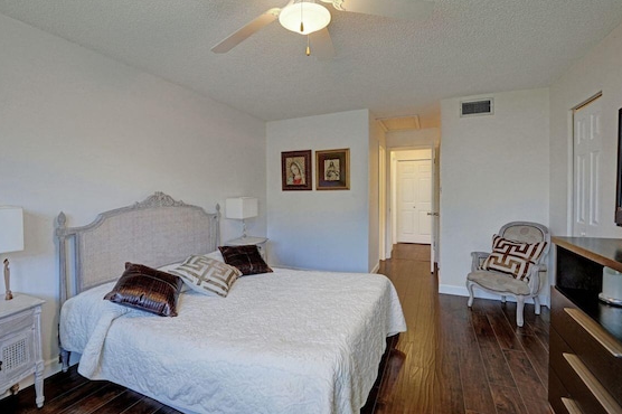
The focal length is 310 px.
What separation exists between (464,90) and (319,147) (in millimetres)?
2076

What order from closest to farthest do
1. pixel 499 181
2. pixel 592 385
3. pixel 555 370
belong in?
1. pixel 592 385
2. pixel 555 370
3. pixel 499 181

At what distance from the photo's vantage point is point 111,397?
2069 mm

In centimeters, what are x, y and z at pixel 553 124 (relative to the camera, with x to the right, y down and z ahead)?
(271, -93, 358)

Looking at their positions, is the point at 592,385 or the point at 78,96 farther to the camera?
the point at 78,96

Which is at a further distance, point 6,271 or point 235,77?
point 235,77

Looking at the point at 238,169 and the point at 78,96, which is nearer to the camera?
the point at 78,96

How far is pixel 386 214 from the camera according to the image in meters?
6.39

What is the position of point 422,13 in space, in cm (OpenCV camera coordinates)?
(57, -100, 159)

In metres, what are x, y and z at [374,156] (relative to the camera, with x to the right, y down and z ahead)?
(0.98, -0.80, 4.88)

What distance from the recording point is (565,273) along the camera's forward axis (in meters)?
1.89

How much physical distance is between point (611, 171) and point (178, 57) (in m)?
3.55

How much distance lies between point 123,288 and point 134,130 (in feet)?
4.95

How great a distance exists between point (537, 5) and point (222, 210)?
3.56 m

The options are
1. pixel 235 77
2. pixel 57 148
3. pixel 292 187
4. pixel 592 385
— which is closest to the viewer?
pixel 592 385

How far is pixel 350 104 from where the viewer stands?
420cm

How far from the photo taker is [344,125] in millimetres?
4627

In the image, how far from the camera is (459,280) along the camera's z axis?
13.6 ft

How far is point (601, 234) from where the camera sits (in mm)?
2593

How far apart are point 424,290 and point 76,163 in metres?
4.21

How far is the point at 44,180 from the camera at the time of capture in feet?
7.25

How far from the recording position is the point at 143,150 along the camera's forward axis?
292 cm

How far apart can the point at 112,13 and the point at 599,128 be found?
3.84 meters
